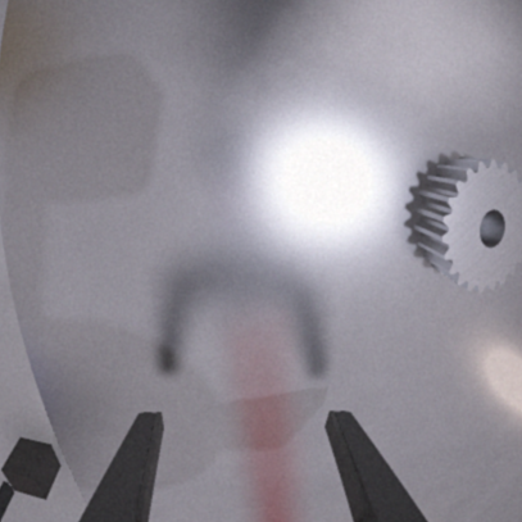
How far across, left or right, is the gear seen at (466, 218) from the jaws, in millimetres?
Right by 66 millimetres.
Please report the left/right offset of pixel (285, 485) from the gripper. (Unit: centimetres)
Right by 2.4 centimetres.
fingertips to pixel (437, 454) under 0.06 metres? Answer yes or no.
No.
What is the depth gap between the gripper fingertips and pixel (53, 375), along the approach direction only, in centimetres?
1.7 centimetres.
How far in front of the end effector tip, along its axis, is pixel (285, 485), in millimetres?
14 millimetres.
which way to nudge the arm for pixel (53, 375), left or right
Left.
